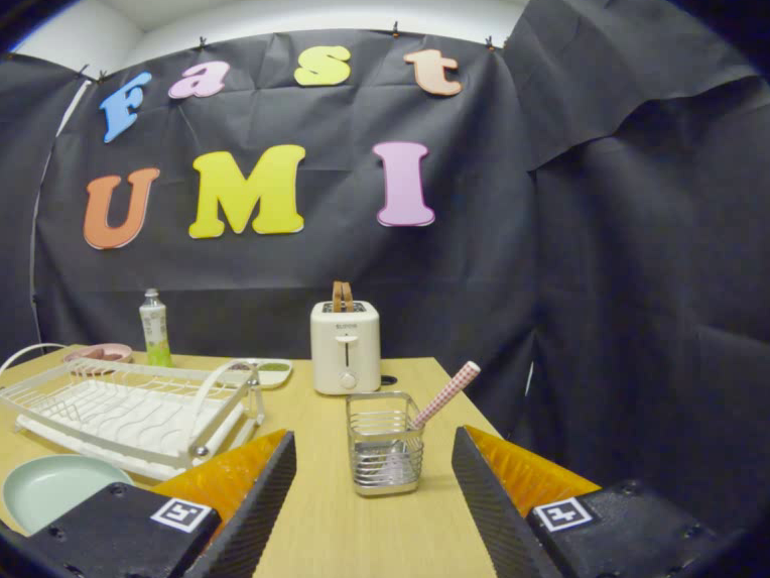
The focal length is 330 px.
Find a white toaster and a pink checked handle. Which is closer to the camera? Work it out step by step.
White toaster: at (345, 331), depth ≈ 54.7 cm
Pink checked handle: at (471, 368), depth ≈ 27.6 cm
Depths: 27.6 < 54.7
Closer to the camera: pink checked handle
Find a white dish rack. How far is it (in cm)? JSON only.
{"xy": [148, 417], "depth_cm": 37.3}
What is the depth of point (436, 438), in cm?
39.2
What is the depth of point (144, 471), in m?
0.226
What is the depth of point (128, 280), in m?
0.772
